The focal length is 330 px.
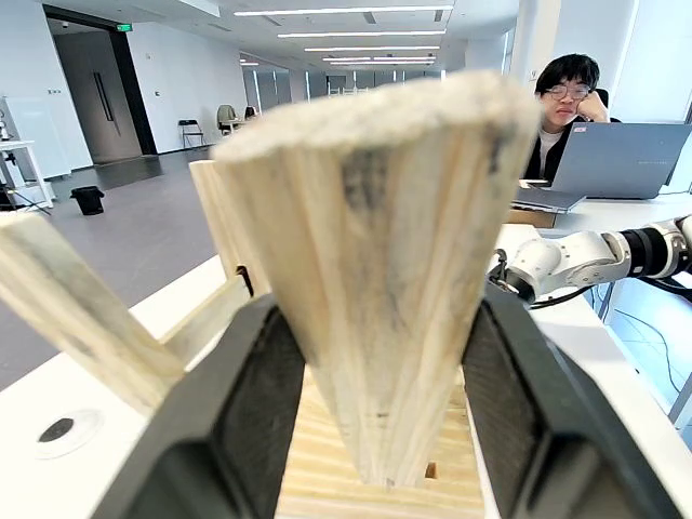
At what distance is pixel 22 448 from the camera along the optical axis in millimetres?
289

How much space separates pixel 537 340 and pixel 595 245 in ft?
1.283

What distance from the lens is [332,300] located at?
6.8cm

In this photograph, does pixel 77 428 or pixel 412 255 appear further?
pixel 77 428

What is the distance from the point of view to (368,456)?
115 mm

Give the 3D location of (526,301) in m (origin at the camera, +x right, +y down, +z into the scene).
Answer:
(0.181, 0.027, 0.367)

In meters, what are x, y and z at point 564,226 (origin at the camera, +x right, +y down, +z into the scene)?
(0.502, -0.126, 0.822)

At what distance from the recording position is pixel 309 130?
55 millimetres

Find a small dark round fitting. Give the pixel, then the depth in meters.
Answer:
(56,429), 0.307 meters

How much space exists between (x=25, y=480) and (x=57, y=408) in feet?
0.263

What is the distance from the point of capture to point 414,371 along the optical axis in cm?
8.2

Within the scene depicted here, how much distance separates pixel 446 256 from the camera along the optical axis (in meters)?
0.061

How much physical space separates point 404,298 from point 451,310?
11mm

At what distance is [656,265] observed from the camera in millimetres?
374

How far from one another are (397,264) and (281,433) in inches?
1.82

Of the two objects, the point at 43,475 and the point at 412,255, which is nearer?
the point at 412,255

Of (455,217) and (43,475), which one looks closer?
(455,217)

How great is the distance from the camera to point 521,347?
0.062m
